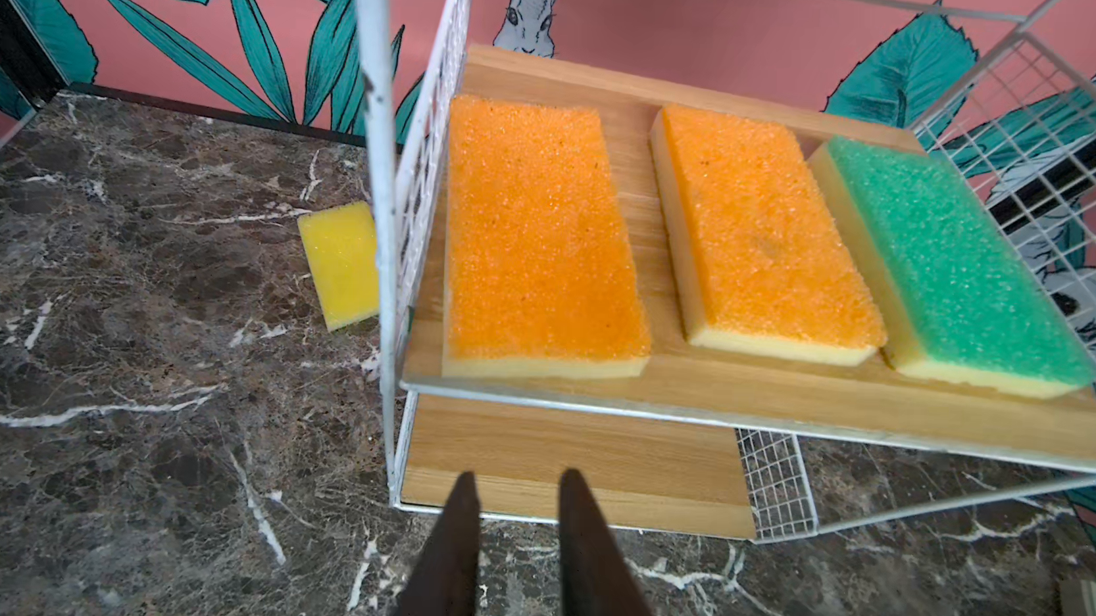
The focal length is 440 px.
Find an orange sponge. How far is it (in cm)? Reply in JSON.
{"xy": [543, 308], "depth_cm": 15.0}
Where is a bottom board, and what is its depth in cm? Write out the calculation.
Pixel: (661, 472)
Endpoints: (407, 448), (744, 485)
Apparent span = sqrt((744 - 407)**2 + (485 - 448)**2) = 339 px
True span ~ 29.0 cm
Depth = focal length * true span / apparent span = 440 * 29.0 / 339 = 37.6 cm
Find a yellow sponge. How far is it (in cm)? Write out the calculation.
Pixel: (337, 231)
Endpoints: (332, 208), (360, 320)
Apparent span = sqrt((360 - 332)**2 + (320 - 208)**2) = 115 px
True span ~ 11.6 cm
Depth = focal length * true span / apparent span = 440 * 11.6 / 115 = 44.4 cm
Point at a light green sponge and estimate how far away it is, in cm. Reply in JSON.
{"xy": [977, 327], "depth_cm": 17.1}
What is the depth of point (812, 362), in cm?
17.4
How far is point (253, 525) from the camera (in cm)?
31.6
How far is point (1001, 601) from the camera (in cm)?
38.7
